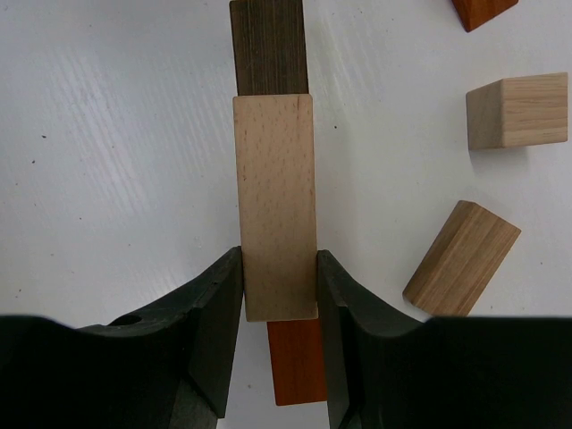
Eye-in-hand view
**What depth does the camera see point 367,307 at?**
About 3.3 in.

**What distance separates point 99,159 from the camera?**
About 6.8 in.

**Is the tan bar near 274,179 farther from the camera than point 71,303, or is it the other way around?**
Point 71,303.

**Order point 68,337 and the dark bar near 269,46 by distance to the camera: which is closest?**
Point 68,337.

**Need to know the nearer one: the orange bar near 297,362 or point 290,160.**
Point 290,160.

